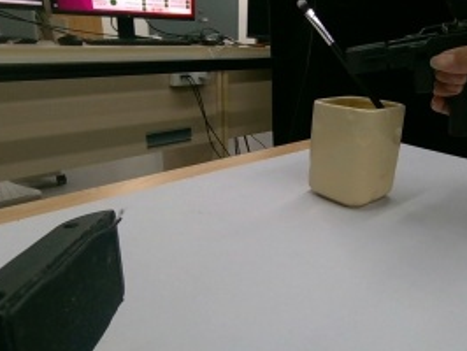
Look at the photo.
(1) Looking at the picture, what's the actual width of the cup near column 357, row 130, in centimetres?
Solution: About 9.7 cm across.
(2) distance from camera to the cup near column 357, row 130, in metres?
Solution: The depth is 0.393 m.
